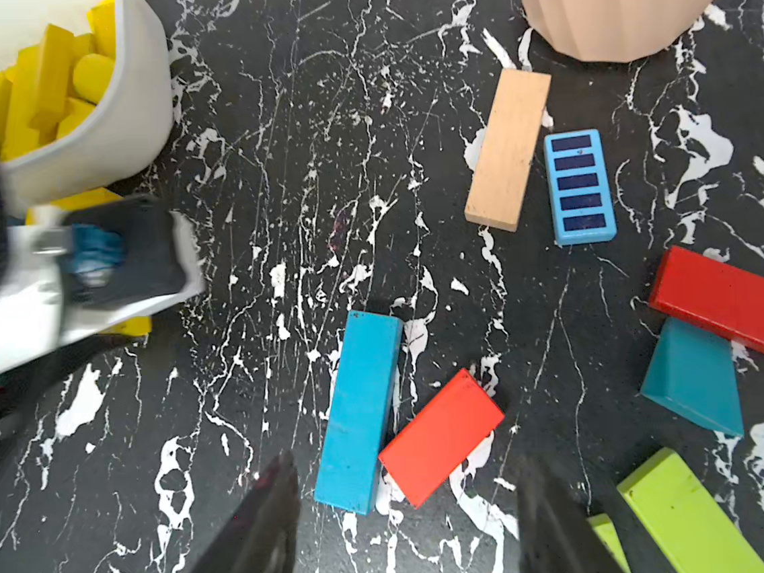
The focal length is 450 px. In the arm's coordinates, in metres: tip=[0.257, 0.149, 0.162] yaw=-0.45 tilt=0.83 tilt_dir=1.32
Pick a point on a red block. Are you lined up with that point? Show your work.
Red block: at (442, 440)
Where the gripper would land, going straight down: (471, 431)
Error right in the image ≈ -0.014 m
Error up in the image ≈ -0.005 m
Image right, in the arm's axes = (cos(yaw), sin(yaw)) = (cos(-0.45), sin(-0.45)) = (0.900, -0.435)
Image up, in the arm's axes = (-sin(yaw), cos(yaw)) = (0.435, 0.900)
Move = error right · image right + error up · image up = -0.014 · (0.900, -0.435) + (-0.005) · (0.435, 0.900) = (-0.015, 0.002) m
Goal = tip + move = (0.257, 0.149) + (-0.015, 0.002) = (0.242, 0.151) m
Distance to move = √((-0.015)² + 0.002²) = 0.015 m
Lined up (within 0.02 m)? 0.015 < 0.02, so yes
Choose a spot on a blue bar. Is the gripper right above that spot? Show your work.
Blue bar: at (358, 410)
Where the gripper would land, going straight down: (471, 431)
Error right in the image ≈ -0.057 m
Error up in the image ≈ 0.008 m
Image right, in the arm's axes = (cos(yaw), sin(yaw)) = (cos(-0.45), sin(-0.45)) = (0.900, -0.435)
Image up, in the arm's axes = (-sin(yaw), cos(yaw)) = (0.435, 0.900)
Move = error right · image right + error up · image up = -0.057 · (0.900, -0.435) + 0.008 · (0.435, 0.900) = (-0.048, 0.032) m
Goal = tip + move = (0.257, 0.149) + (-0.048, 0.032) = (0.209, 0.181) m
Distance to move = √((-0.048)² + 0.032²) = 0.058 m
Lined up (within 0.02 m)? 0.058 ≥ 0.02, so no
